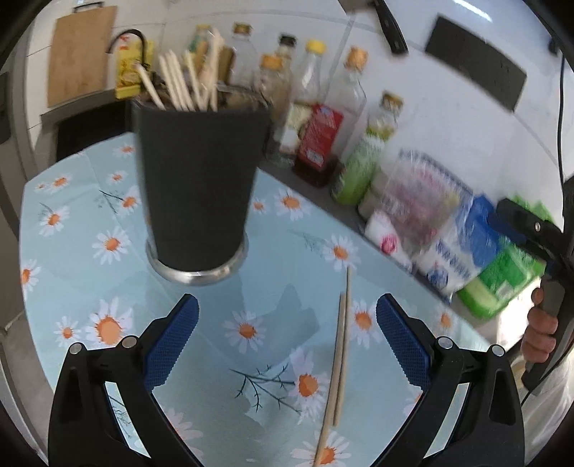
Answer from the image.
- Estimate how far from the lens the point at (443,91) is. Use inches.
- 8.8 inches
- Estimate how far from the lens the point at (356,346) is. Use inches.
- 7.9 inches
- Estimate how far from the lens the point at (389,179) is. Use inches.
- 10.9 inches
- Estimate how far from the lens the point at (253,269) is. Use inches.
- 9.2 inches
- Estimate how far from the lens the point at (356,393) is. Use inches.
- 6.4 inches
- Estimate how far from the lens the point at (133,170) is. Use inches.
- 11.3 inches
